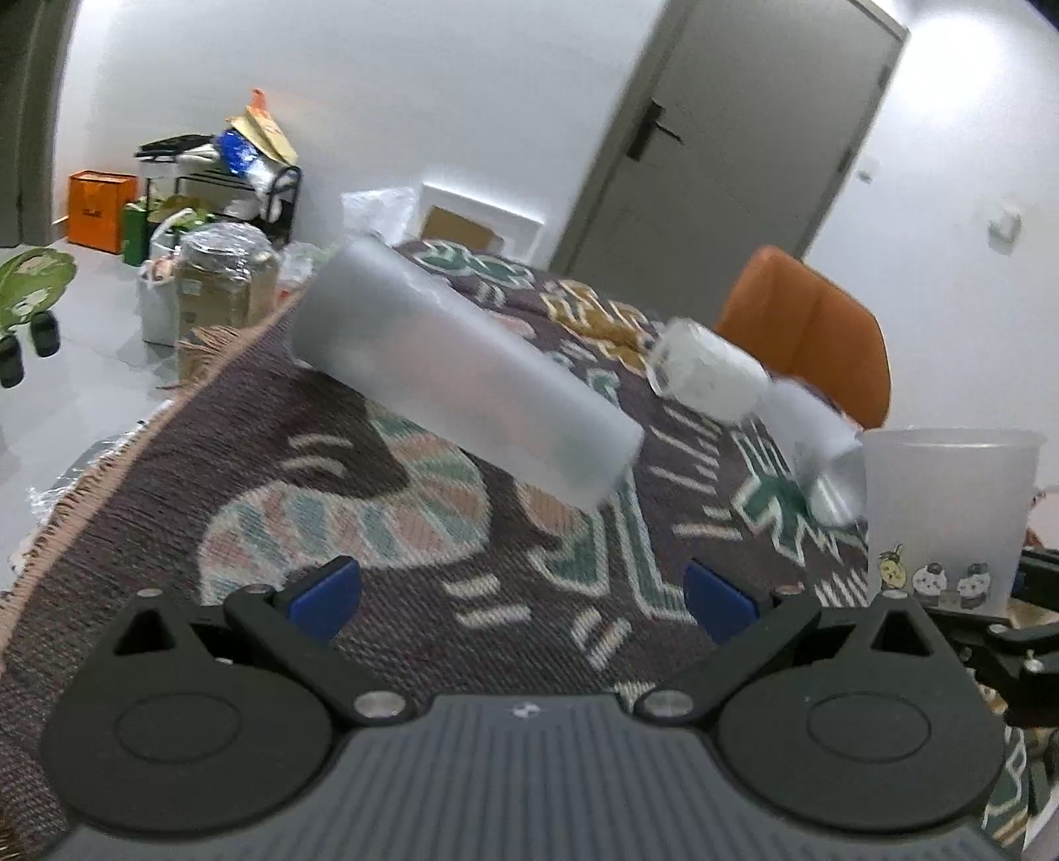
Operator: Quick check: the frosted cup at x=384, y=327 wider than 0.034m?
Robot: Yes.
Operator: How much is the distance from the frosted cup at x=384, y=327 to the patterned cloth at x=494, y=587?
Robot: 0.130m.
